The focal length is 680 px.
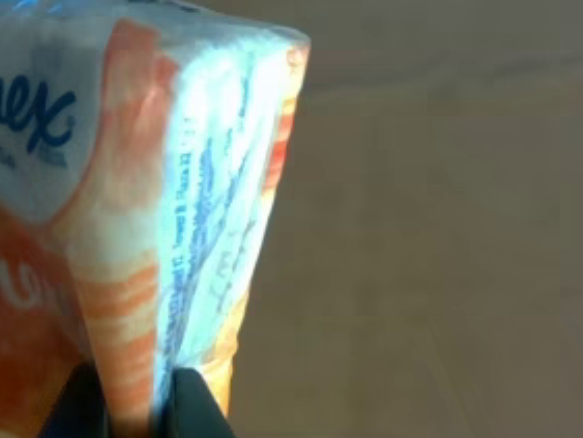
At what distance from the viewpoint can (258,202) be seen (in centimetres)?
8.7

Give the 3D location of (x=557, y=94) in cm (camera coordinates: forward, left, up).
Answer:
(20.6, -7.4, 3.6)

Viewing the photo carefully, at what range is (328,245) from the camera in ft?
0.79

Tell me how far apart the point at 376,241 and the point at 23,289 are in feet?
0.54

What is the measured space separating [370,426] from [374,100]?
0.422ft

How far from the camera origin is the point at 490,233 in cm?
22.9

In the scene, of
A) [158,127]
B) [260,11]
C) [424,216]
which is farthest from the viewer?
[424,216]

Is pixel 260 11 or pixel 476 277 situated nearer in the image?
pixel 260 11

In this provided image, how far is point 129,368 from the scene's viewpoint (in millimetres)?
77

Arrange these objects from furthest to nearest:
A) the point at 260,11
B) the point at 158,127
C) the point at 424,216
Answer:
the point at 424,216 → the point at 260,11 → the point at 158,127

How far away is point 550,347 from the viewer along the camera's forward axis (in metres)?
0.24

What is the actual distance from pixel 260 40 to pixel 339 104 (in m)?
0.14

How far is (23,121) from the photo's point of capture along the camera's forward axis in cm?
7.1

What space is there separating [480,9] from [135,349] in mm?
159

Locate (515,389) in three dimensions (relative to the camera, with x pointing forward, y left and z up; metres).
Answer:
(0.253, -0.074, -0.057)

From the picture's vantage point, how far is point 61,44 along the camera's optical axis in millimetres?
71

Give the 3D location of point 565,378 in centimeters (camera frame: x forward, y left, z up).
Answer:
(24.7, -8.7, -5.1)

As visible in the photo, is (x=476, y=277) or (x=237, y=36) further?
(x=476, y=277)

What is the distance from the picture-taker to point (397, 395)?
0.27 metres

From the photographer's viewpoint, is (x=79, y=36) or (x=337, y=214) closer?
(x=79, y=36)

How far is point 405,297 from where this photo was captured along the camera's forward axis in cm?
24.5

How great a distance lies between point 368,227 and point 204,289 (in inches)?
6.12
